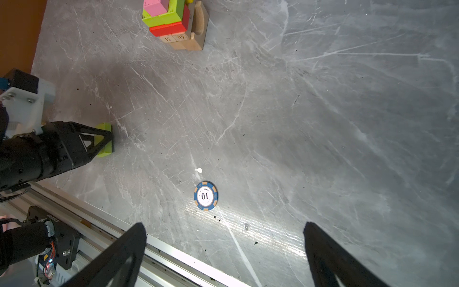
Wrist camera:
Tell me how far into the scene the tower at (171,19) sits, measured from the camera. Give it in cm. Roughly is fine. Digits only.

22

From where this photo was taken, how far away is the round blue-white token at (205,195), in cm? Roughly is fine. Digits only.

24

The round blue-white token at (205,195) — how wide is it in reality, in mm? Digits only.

40

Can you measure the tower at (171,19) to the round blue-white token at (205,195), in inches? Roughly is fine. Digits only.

9

